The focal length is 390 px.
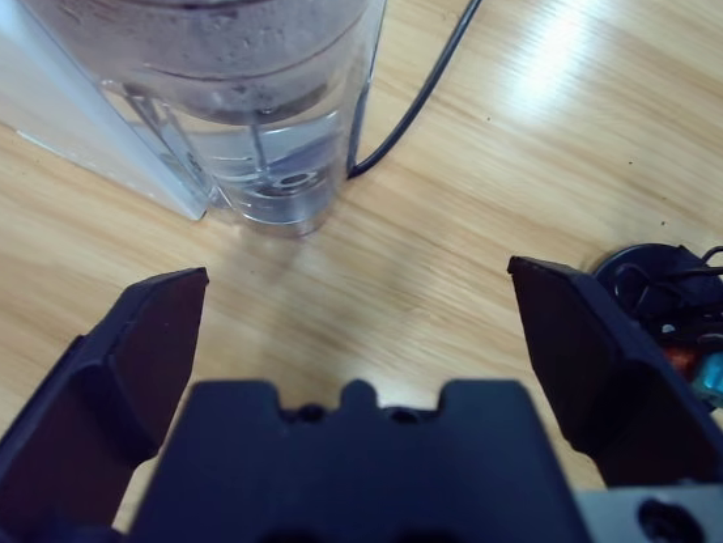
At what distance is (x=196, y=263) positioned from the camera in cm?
22.9

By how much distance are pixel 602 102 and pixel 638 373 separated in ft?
0.890

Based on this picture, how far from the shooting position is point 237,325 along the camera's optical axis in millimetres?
223

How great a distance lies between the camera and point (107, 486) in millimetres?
73

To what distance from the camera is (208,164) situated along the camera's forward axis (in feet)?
0.497

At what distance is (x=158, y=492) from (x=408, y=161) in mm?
237

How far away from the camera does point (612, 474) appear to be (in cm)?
7.8

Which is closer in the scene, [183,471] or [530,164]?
[183,471]

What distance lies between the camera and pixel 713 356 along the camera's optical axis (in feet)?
0.586

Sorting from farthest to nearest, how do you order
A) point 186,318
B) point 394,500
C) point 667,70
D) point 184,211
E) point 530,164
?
point 667,70 → point 530,164 → point 184,211 → point 186,318 → point 394,500

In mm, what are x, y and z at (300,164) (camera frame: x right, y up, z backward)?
(-23, 41, -150)

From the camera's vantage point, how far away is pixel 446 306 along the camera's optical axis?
23.7 centimetres

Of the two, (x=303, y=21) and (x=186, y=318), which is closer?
(x=303, y=21)

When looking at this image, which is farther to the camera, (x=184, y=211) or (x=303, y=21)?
(x=184, y=211)

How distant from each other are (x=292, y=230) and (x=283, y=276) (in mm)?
28

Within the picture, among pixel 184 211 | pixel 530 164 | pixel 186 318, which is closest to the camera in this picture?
pixel 186 318

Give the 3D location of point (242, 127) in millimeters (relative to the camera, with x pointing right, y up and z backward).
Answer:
(-35, 42, -115)

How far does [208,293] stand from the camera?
0.226m

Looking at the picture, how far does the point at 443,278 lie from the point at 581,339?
0.156 m

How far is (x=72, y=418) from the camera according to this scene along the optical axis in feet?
0.213

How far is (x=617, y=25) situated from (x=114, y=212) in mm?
370

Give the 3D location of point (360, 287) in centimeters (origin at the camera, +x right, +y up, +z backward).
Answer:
(-0.1, -1.0, -23.5)

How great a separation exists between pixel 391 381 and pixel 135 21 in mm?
196
